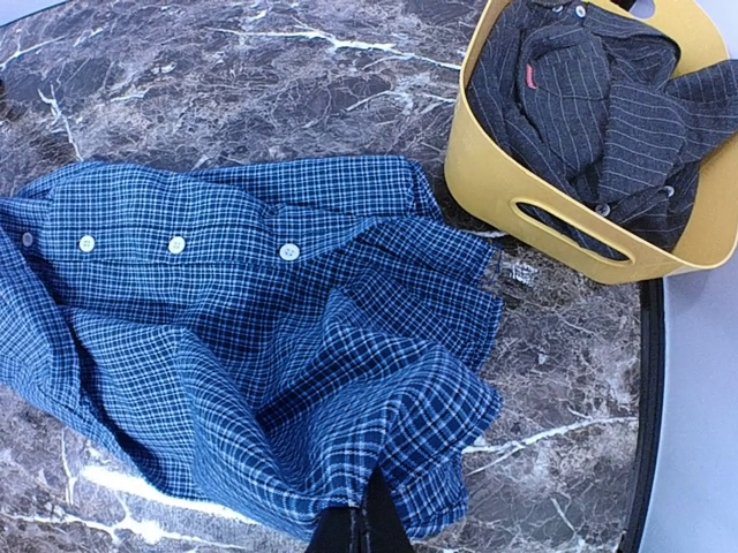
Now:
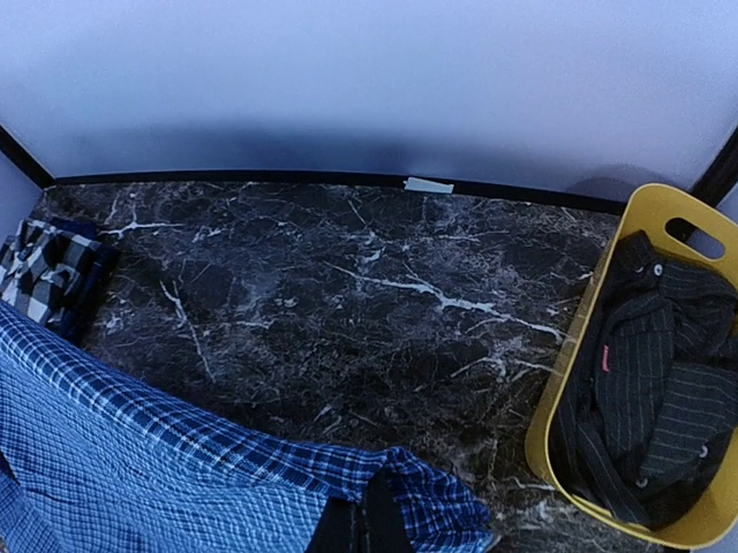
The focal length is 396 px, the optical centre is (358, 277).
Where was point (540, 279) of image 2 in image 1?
[447, 26]
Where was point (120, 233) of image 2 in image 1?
[4, 65]
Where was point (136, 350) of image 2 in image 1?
[10, 163]
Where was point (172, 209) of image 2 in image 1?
[56, 27]
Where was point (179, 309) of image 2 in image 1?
[54, 108]
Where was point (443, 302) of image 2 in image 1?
[335, 44]
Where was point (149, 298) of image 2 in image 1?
[26, 110]
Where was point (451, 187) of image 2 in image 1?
out of view
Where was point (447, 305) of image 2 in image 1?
[341, 47]
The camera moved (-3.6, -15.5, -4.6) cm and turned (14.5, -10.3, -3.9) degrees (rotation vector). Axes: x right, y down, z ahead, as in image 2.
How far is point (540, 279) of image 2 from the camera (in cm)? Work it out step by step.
Match in image 1: (447, 26)
Lens distortion: too large to triangulate
Estimated depth ≈ 40.6 cm
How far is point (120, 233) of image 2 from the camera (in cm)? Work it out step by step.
Match in image 1: (4, 65)
Lens distortion: too large to triangulate
Estimated depth ≈ 53.6 cm
